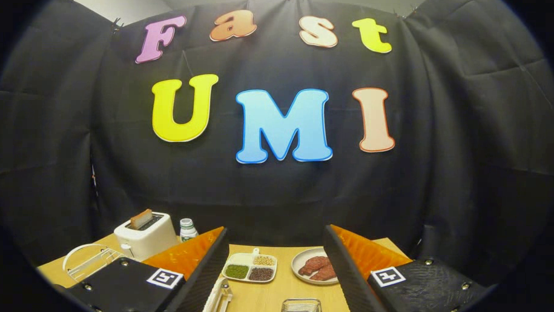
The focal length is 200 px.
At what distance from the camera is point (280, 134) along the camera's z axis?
72.2cm

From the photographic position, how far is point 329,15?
0.70m

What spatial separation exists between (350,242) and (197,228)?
78.5 cm

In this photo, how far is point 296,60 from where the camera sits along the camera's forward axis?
0.71 meters

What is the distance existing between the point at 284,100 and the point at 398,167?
572mm

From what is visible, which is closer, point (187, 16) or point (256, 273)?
point (256, 273)

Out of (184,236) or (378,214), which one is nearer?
(184,236)

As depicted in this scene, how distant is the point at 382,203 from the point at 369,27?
0.96 meters

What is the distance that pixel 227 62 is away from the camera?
27.99 inches

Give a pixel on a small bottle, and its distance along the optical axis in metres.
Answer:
(187,228), 0.478 metres

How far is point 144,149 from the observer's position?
2.363ft

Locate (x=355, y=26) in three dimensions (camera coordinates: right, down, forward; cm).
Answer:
(37.9, -71.7, 70.6)

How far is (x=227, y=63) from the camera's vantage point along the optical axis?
711 mm

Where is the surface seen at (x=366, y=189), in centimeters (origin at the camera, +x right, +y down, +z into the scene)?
(35.8, 15.9, 73.5)

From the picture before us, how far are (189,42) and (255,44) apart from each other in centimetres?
31.3

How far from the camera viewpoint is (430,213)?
2.199ft

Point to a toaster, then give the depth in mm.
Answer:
[147,233], 419 mm

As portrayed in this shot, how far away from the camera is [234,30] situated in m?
0.70
